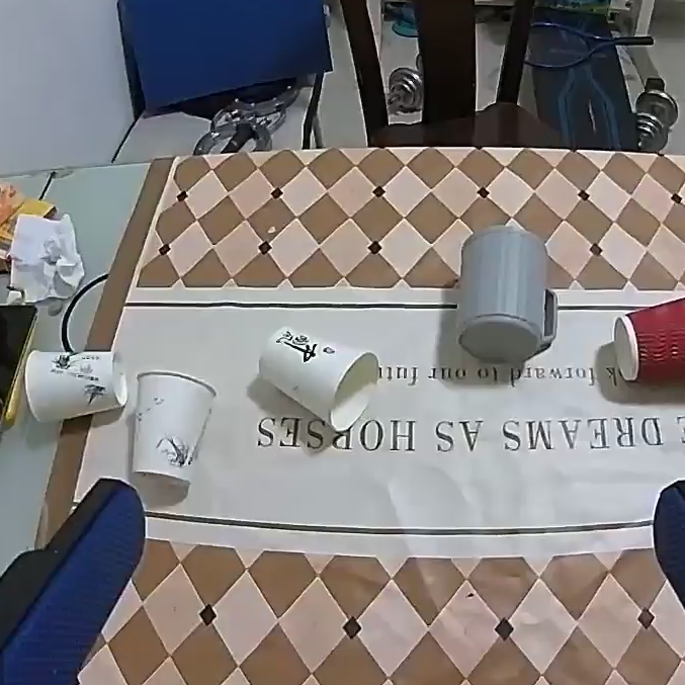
If the grey mug and the white paper cup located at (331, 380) were packed into a tray keeping their left-to-right order from the photo, which end would the white paper cup go in, right or left?
Options: right | left
left
If the grey mug were spun around to face directly away from the white paper cup, which side of the picture would it be facing, right or left?
Options: left | right
right
